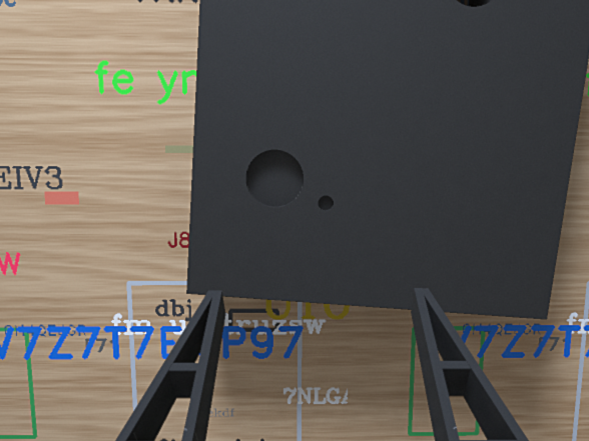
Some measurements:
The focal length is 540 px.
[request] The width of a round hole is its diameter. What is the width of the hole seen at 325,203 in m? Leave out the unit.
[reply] 0.009
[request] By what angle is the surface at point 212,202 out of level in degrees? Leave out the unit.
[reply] 0
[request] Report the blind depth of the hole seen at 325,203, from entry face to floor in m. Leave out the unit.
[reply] 0.004
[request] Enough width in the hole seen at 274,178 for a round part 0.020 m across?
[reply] yes
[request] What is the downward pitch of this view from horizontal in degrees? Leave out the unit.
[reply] 83
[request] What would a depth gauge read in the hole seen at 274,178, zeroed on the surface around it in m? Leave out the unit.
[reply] 0.007
